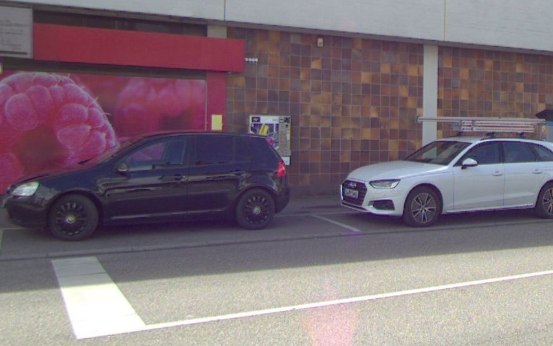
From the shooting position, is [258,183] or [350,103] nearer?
[258,183]

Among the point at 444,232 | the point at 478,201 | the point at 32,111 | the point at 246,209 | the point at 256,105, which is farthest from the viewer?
the point at 256,105

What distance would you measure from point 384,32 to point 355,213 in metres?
5.14

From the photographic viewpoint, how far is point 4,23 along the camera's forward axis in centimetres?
1181

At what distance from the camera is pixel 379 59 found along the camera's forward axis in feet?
48.1

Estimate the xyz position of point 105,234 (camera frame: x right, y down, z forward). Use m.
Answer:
(-2.29, 0.80, 9.10)

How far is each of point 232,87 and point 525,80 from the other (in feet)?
25.9

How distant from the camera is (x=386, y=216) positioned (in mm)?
10851

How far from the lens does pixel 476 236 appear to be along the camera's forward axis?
29.7 feet

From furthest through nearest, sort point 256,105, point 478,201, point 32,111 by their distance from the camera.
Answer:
point 256,105
point 32,111
point 478,201

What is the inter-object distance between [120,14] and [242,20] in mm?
2453

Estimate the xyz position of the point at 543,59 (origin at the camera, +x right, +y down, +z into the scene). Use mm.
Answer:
(7136, -2906, 16208)

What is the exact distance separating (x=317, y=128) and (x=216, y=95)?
7.98 ft

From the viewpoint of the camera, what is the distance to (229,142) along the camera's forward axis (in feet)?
36.9

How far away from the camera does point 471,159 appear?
416 inches

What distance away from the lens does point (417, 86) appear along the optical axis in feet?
49.3

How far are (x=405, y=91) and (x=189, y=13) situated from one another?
538cm

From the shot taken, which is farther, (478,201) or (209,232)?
(478,201)

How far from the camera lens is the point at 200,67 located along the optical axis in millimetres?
13364

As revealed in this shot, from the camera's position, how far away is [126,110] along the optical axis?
42.7ft

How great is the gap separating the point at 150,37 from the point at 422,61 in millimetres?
6426

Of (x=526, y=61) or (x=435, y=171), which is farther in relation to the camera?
(x=526, y=61)

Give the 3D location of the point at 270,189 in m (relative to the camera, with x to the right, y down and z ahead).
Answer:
(-0.09, 0.25, 10.33)
